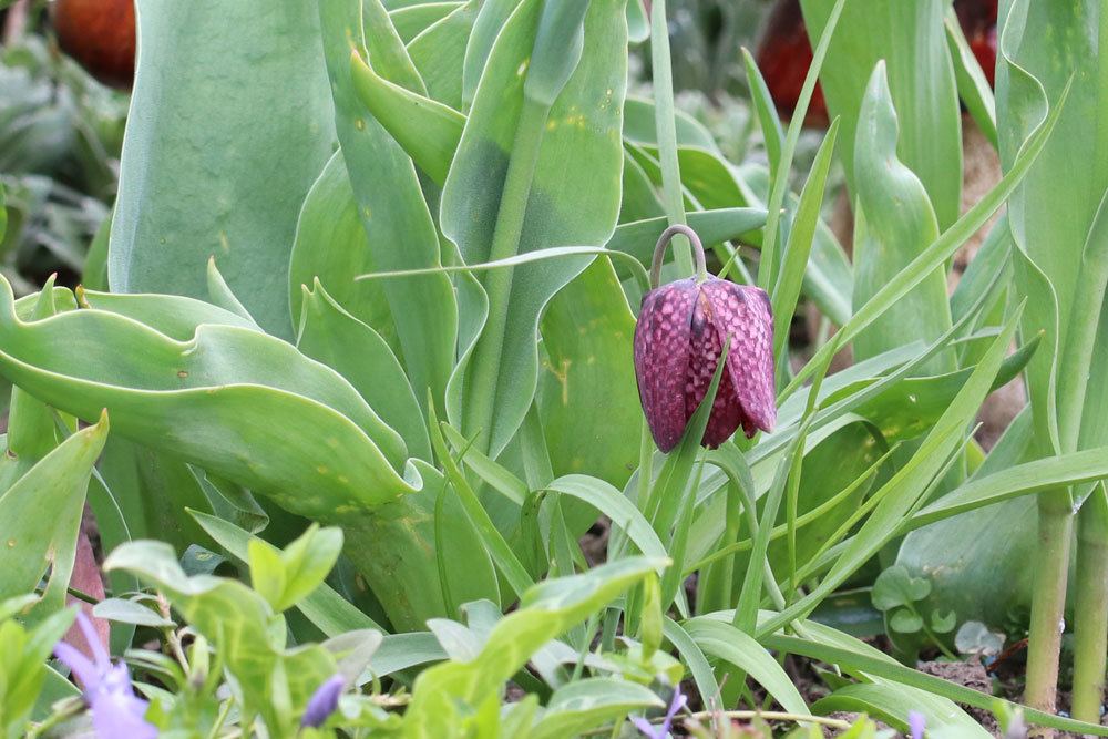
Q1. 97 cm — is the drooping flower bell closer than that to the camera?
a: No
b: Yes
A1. b: Yes

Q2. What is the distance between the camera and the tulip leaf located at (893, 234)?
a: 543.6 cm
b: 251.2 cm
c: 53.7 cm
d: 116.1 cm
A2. c: 53.7 cm

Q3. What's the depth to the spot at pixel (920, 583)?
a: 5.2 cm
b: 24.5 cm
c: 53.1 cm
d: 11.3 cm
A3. c: 53.1 cm

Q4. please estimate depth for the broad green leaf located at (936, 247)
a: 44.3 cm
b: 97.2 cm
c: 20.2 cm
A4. a: 44.3 cm

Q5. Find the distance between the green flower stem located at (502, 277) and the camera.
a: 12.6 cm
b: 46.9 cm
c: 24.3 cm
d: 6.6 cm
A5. b: 46.9 cm

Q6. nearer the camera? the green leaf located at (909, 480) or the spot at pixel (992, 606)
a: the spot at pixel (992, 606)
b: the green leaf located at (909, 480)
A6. b: the green leaf located at (909, 480)

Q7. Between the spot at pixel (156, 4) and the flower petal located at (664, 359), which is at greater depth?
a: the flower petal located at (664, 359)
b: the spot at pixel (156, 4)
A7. b: the spot at pixel (156, 4)

